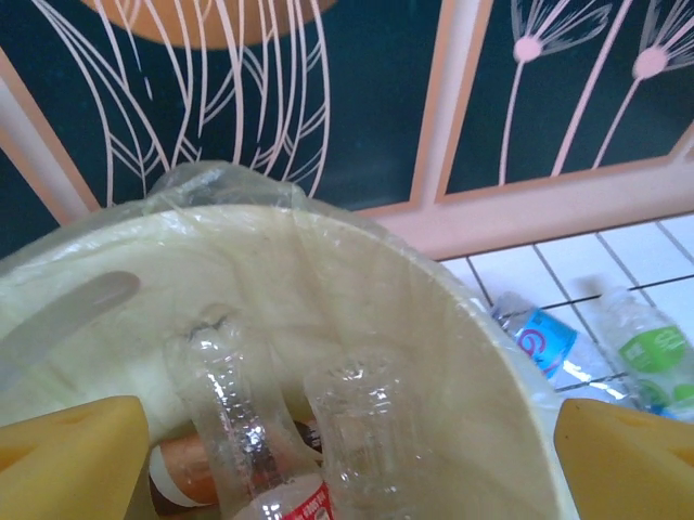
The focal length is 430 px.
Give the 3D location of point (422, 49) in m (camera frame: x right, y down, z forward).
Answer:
(0.063, -0.175, 0.350)

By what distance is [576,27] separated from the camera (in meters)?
0.369

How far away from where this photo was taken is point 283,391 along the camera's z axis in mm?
347

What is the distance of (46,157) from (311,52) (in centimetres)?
22.8

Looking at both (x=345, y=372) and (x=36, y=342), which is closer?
(x=36, y=342)

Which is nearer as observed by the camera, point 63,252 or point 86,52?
point 63,252

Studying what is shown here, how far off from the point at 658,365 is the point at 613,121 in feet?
0.869

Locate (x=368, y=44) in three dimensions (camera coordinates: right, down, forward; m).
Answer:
(0.018, -0.171, 0.335)

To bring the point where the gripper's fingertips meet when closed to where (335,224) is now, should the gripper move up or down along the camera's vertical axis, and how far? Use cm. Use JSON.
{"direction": "up", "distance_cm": 5.3}

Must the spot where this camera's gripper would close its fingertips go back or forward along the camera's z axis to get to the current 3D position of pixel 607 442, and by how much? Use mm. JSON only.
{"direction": "back", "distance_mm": 17}

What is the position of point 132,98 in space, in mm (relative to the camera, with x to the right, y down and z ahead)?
(-161, -125, 322)

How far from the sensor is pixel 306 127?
14.97 inches

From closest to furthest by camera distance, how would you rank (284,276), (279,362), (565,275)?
(284,276)
(279,362)
(565,275)

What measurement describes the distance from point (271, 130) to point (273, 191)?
0.173 meters

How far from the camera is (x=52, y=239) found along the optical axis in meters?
0.203

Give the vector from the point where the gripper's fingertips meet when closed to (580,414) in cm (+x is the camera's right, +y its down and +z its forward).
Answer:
(4.6, -0.4, -0.9)

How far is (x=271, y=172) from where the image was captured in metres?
0.409

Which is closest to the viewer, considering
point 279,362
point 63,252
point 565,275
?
point 63,252

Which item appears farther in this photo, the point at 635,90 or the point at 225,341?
the point at 635,90

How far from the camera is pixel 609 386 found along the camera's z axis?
0.471m

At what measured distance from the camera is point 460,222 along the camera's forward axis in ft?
1.768

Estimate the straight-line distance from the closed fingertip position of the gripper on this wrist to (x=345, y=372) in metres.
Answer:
0.176

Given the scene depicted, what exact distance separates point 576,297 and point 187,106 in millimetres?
497

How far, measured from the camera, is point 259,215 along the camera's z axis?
0.223 metres

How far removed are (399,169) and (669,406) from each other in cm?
35.7

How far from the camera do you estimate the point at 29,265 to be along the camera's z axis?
196 mm

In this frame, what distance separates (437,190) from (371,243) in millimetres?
297
